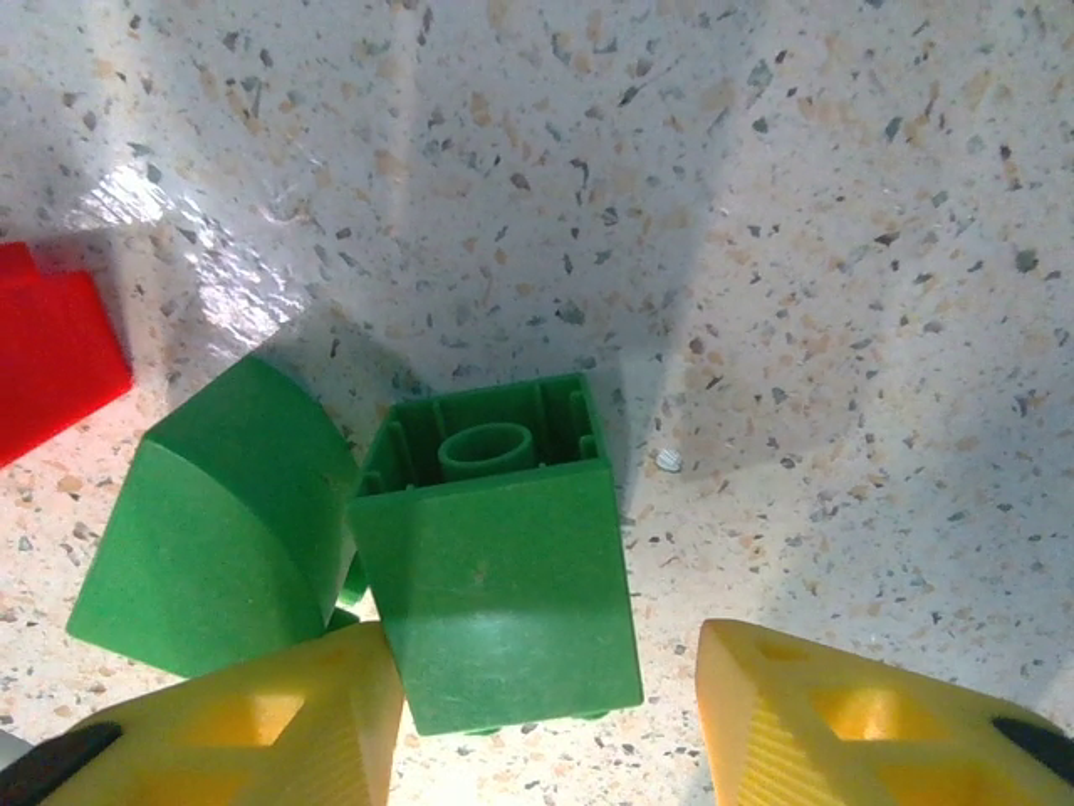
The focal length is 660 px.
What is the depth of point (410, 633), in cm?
8.3
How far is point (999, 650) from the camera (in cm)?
12.8
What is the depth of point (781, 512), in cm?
11.5
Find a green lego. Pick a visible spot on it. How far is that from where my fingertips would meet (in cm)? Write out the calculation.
Where the fingertips would meet: pixel (549, 653), depth ~ 9.3 cm
Green lego: pixel (487, 512), depth ~ 7.6 cm
Ahead = object depth - fingertip depth = 7.6 - 9.3 = -1.7 cm
Right of the fingertips ~ -0.7 cm
Down from the fingertips ~ -2.3 cm
Distance = sqrt(ahead**2 + right**2 + down**2) = sqrt((-1.7)**2 + (-0.7)**2 + (-2.3)**2) = 2.9 cm
